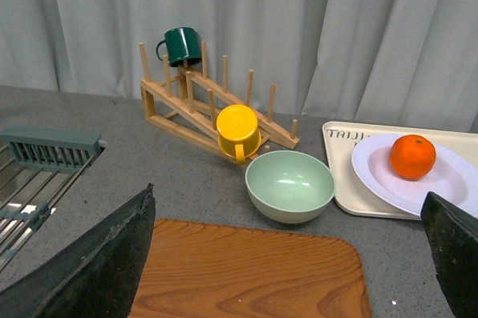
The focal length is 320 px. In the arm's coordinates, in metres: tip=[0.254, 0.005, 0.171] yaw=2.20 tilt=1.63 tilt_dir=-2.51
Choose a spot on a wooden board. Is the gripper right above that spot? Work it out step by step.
Wooden board: pixel (248, 278)
Where the gripper would land: below the image
Offset right in the image ≈ -0.012 m
Offset up in the image ≈ 0.194 m
Image right, in the arm's axes = (cos(yaw), sin(yaw)) = (cos(2.20), sin(2.20)) = (-0.589, 0.808)
Image up, in the arm's axes = (-sin(yaw), cos(yaw)) = (-0.808, -0.589)
Move = offset right × image right + offset up × image up = -0.012 × (-0.589, 0.808) + 0.194 × (-0.808, -0.589) = (-0.150, -0.124) m
New position = tip + move = (0.254, 0.005) + (-0.150, -0.124) = (0.104, -0.119) m
Length of the move = √((-0.150)² + (-0.124)²) = 0.195 m
Lined up (within 0.02 m)? 0.195 ≥ 0.02, so no
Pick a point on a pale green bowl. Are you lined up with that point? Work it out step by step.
Pale green bowl: pixel (289, 186)
Where the gripper would land: below the image
Offset right in the image ≈ 0.053 m
Offset up in the image ≈ 0.365 m
Image right, in the arm's axes = (cos(yaw), sin(yaw)) = (cos(2.20), sin(2.20)) = (-0.589, 0.808)
Image up, in the arm's axes = (-sin(yaw), cos(yaw)) = (-0.808, -0.589)
Move = offset right × image right + offset up × image up = 0.053 × (-0.589, 0.808) + 0.365 × (-0.808, -0.589) = (-0.326, -0.172) m
New position = tip + move = (0.254, 0.005) + (-0.326, -0.172) = (-0.072, -0.167) m
Length of the move = √((-0.326)² + (-0.172)²) = 0.369 m
Lined up (within 0.02 m)? 0.369 ≥ 0.02, so no
